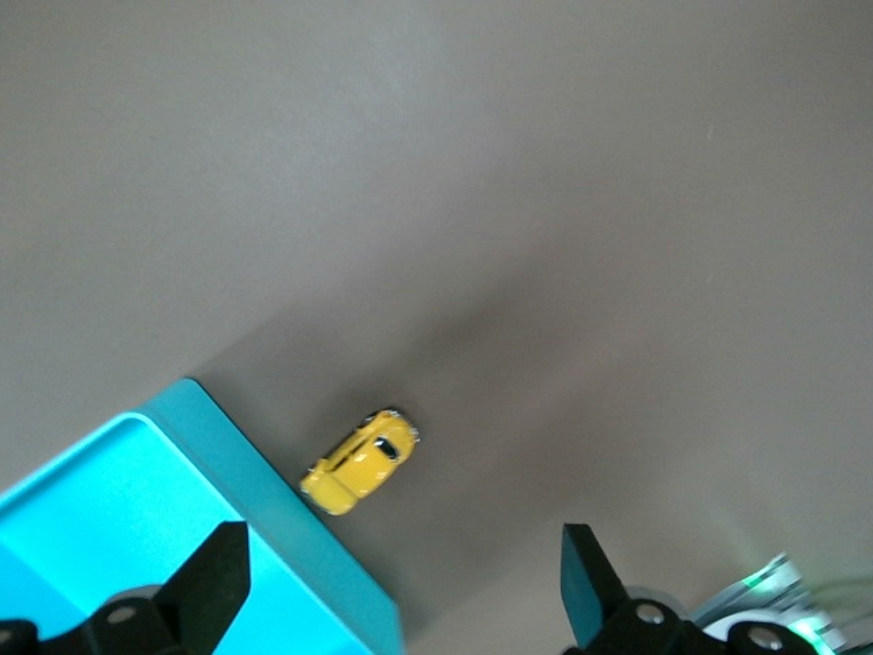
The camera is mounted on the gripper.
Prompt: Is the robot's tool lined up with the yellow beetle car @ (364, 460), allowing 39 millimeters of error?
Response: nope

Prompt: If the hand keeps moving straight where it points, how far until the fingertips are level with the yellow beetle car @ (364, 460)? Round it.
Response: Approx. 26 centimeters.

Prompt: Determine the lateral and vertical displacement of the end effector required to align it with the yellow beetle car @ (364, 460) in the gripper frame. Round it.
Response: 5 centimeters to the left, 6 centimeters down.

